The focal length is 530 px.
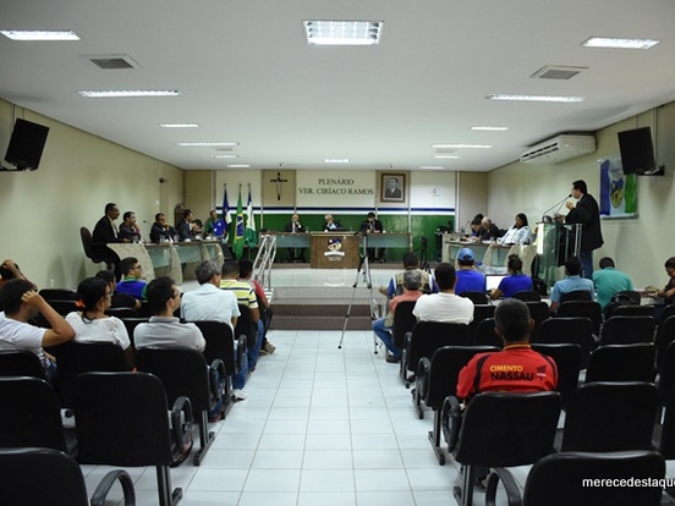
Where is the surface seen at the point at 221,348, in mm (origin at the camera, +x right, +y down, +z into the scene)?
(-822, 684, 3809)

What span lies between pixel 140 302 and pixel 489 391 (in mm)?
3579

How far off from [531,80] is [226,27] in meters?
3.40

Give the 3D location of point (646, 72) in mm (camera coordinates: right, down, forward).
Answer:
(3257, -1902, 5524)

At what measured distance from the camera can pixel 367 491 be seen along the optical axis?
114 inches

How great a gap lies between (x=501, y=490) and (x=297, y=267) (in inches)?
437

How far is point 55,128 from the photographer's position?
28.4 ft

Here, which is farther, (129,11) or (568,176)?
(568,176)

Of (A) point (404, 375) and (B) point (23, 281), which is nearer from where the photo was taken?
(B) point (23, 281)

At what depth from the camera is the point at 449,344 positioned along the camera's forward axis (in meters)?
3.87

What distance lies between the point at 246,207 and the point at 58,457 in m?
14.7

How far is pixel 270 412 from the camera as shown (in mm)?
4214

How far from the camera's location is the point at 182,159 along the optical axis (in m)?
13.6

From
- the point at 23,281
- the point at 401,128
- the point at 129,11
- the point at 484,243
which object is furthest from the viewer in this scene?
the point at 484,243

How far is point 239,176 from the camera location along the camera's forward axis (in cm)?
1603

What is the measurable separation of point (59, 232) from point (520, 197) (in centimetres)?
1004

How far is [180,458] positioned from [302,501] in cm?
76

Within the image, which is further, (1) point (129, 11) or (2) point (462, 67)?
(2) point (462, 67)

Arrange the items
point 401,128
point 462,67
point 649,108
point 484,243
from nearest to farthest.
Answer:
point 462,67 → point 649,108 → point 401,128 → point 484,243

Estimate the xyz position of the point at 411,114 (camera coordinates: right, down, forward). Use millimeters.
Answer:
(1083, -2027, 7740)

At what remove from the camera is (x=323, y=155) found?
12669 millimetres

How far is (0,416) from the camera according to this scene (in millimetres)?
2246

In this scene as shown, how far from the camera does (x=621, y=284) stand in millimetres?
5642
